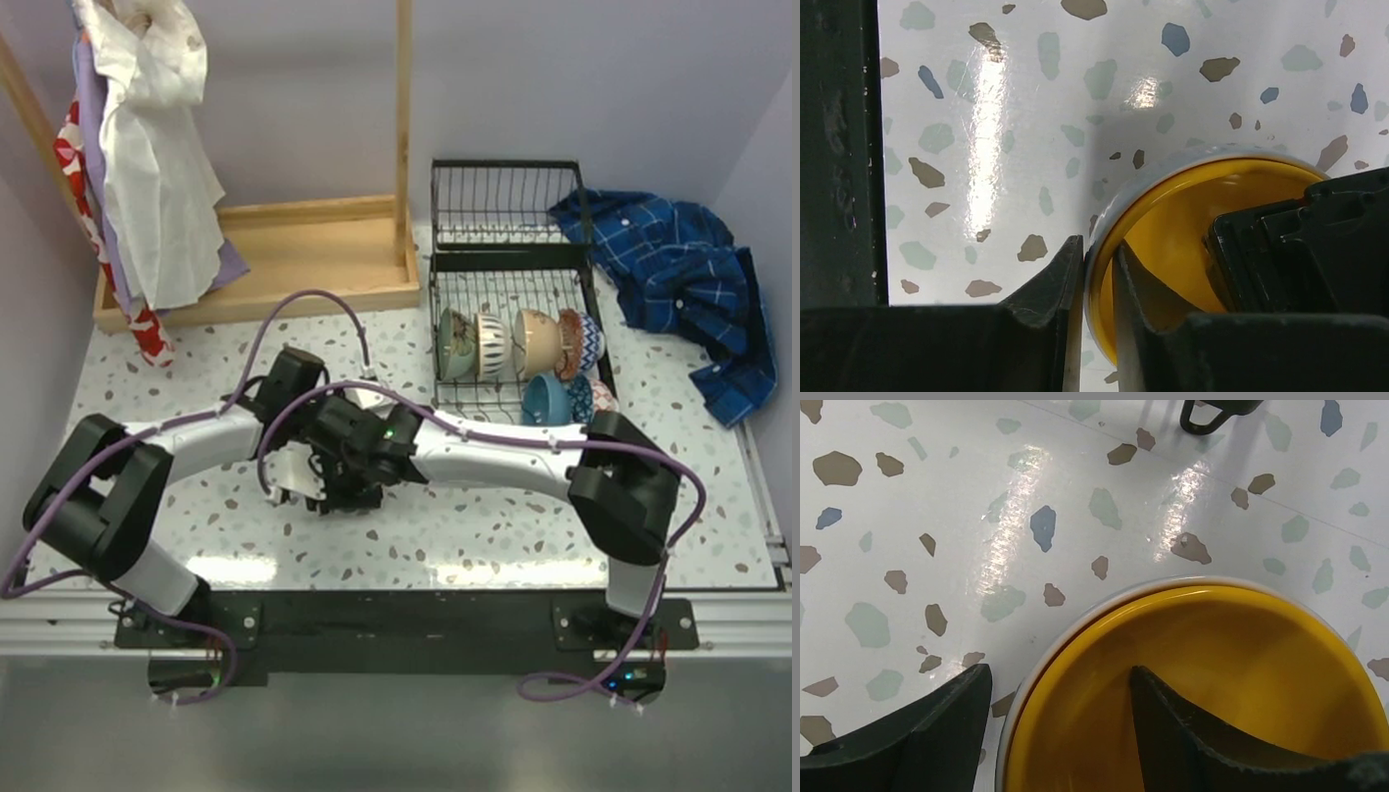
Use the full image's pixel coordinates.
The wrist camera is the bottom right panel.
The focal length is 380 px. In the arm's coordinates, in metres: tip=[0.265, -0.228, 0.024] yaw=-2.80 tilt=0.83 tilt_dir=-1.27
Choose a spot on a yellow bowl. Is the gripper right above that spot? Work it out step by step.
Yellow bowl: at (1233, 698)
Going straight down, the gripper lands at: (1060, 675)
Offset right in the picture ~ 0.072 m
Offset up in the picture ~ -0.011 m
Picture right, in the arm's axes = (cos(yaw), sin(yaw)) = (cos(-2.80), sin(-2.80)) = (-0.942, -0.335)
Picture up, in the arm's axes = (-sin(yaw), cos(yaw)) = (0.335, -0.942)
Move = offset right * picture right + offset up * picture up = 0.072 * (-0.942, -0.335) + (-0.011) * (0.335, -0.942) = (-0.072, -0.014) m
Goal = tip + move = (0.265, -0.228) + (-0.072, -0.014) = (0.193, -0.242) m
Length of the move = sqrt((-0.072)**2 + (-0.014)**2) = 0.073 m
Lined up (within 0.02 m)? 0.073 >= 0.02, so no
